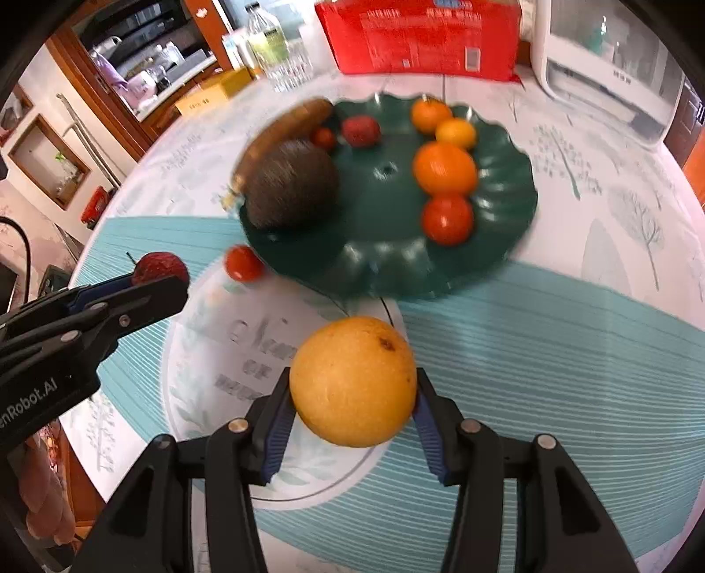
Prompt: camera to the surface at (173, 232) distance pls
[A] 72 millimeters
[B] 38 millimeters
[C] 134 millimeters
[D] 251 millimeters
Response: [D] 251 millimeters

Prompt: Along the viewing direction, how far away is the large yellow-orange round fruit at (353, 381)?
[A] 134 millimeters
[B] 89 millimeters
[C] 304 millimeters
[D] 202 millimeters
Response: [B] 89 millimeters

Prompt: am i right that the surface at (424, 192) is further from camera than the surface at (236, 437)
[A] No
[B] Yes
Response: [B] Yes

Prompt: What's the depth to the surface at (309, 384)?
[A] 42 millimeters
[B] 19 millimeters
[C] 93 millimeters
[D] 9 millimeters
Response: [C] 93 millimeters

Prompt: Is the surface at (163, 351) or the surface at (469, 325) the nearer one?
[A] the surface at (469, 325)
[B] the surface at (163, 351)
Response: [A] the surface at (469, 325)

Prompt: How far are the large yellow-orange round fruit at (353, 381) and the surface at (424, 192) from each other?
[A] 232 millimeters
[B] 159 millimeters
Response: [B] 159 millimeters

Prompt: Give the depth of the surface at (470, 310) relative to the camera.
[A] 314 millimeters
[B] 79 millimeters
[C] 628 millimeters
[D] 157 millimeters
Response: [D] 157 millimeters

